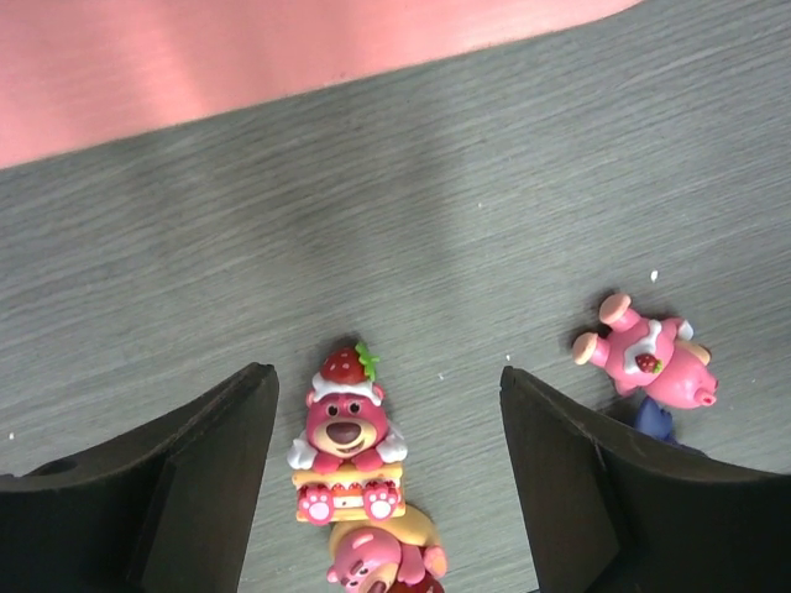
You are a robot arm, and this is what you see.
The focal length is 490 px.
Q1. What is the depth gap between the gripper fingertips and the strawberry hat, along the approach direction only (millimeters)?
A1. Something like 30 millimetres.

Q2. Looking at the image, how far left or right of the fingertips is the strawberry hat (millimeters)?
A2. 18 millimetres left to line up with the strawberry hat.

